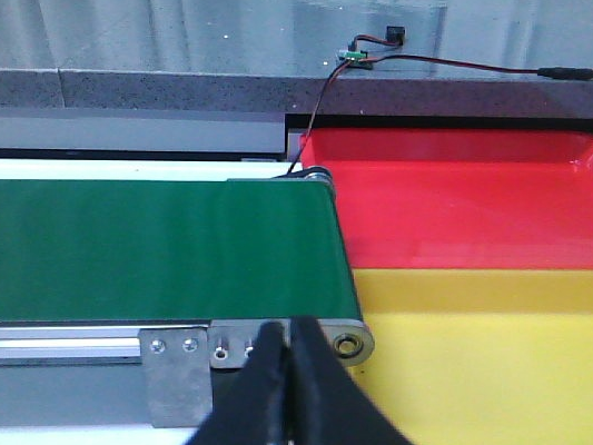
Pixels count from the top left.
Pixel <289, 293> is at a depth of 288 mm.
Of pixel <89, 349> and pixel <116, 109>, the one nearer the lens is pixel <89, 349>.
The distance from the camera to pixel <285, 180> is 396 mm.
Pixel <406, 95> appears at a camera distance of 543 mm.
The range offset of pixel <571, 109> beyond pixel <307, 196> is 179 mm.
